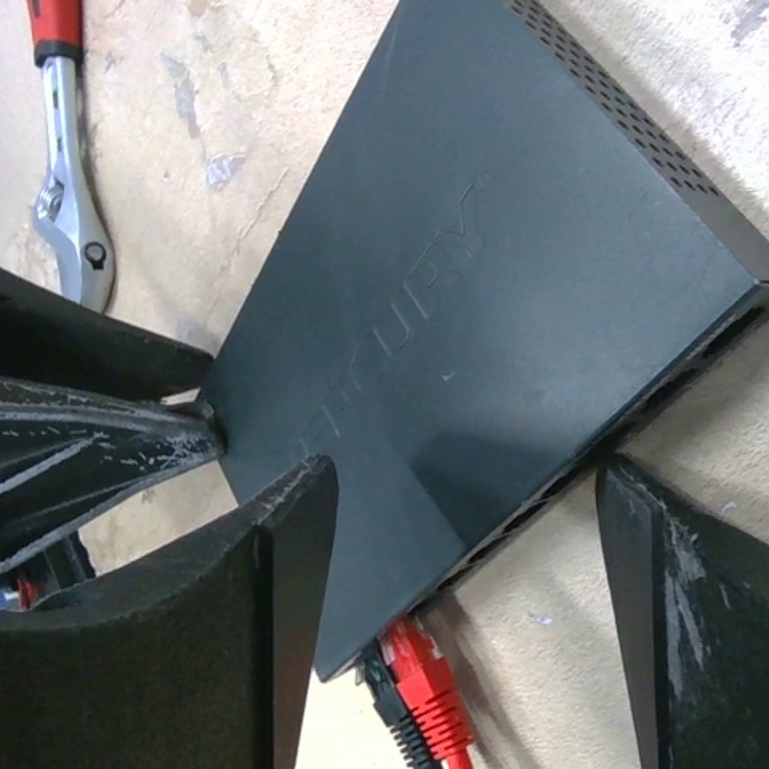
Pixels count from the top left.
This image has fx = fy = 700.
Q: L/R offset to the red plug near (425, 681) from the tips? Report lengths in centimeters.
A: left 1.1cm
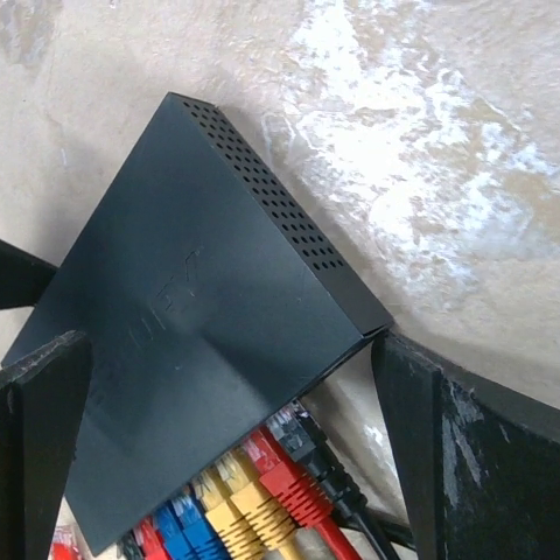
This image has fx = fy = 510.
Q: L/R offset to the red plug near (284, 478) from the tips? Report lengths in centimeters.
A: right 1.6cm
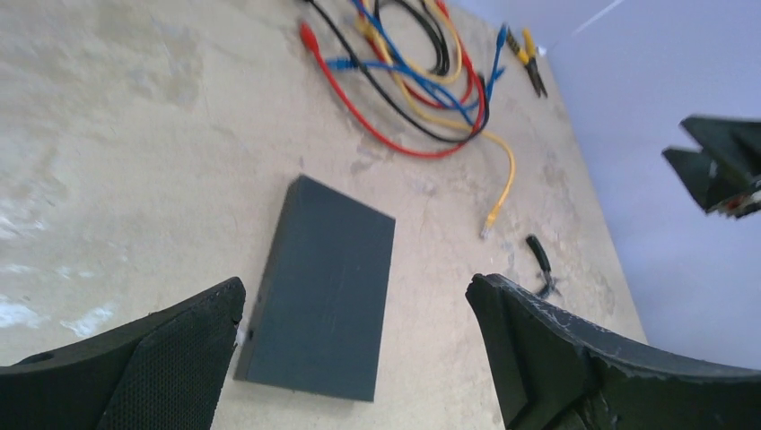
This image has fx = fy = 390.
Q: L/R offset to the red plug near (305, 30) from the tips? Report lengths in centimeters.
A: left 7.4cm
